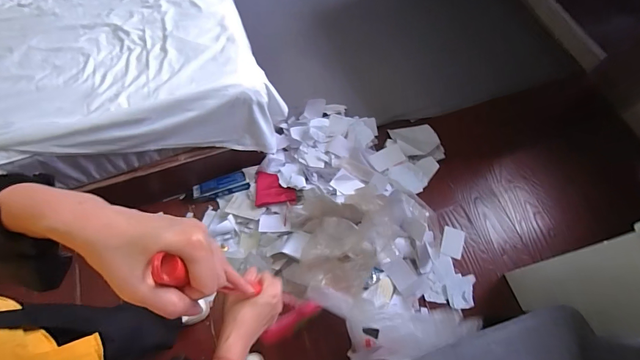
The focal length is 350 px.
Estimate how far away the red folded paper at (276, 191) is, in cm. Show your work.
Endpoints: (255, 192), (296, 193)
True size ≈ 15.9 cm
Size in the image = √((296 − 255)² + (193 − 192)²) = 41 px
Distance from the camera = focal length × true size ÷ size in the image = 350 × 15.9 ÷ 41 = 135.7 cm
